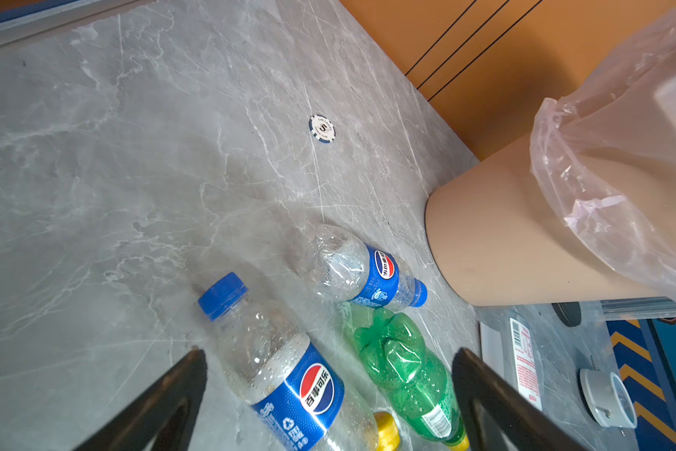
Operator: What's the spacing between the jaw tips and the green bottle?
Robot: I'd put it at 14.4 cm.
